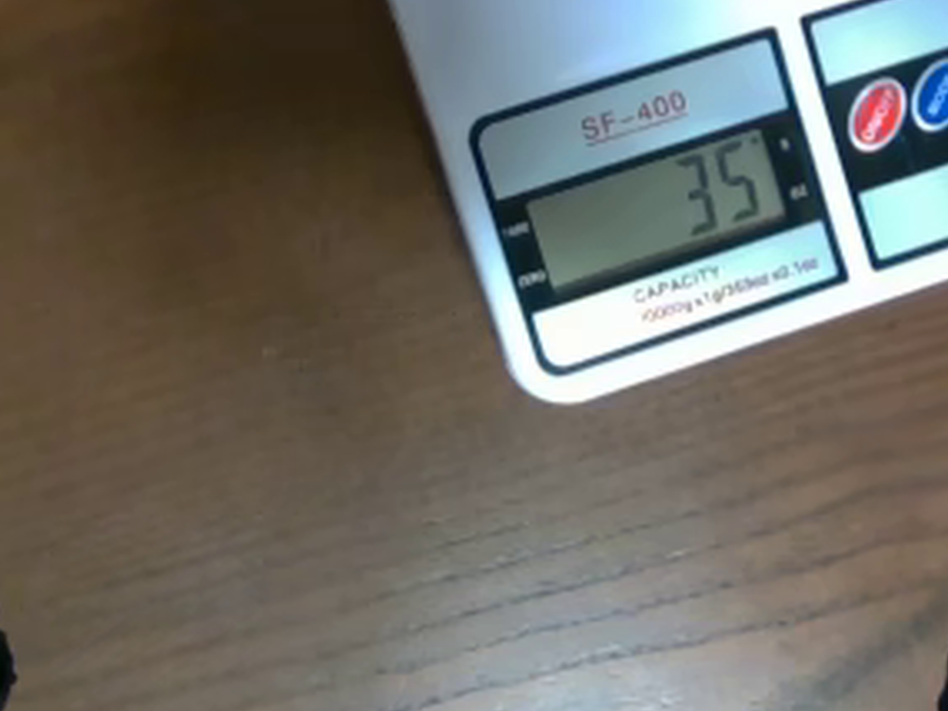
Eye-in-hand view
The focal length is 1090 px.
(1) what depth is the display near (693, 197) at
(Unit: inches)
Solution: Around 8.8 in.
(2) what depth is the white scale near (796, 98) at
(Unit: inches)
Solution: Around 8.8 in.
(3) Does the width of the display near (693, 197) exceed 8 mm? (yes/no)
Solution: Yes.
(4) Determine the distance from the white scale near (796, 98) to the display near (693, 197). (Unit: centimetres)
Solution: Best guess: 3.0 cm.
